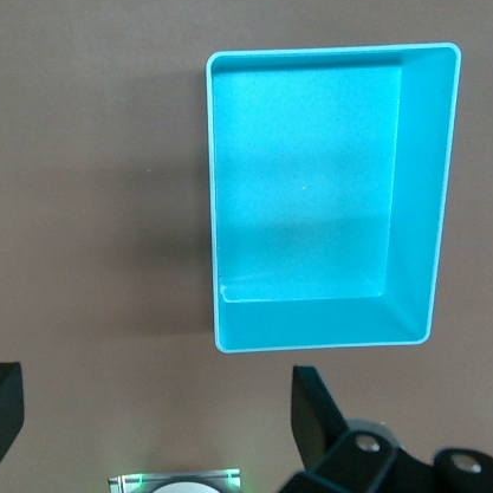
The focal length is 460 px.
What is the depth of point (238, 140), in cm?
54.7
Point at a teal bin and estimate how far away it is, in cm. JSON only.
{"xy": [422, 185], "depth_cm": 49.8}
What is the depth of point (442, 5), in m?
0.507
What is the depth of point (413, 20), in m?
0.512
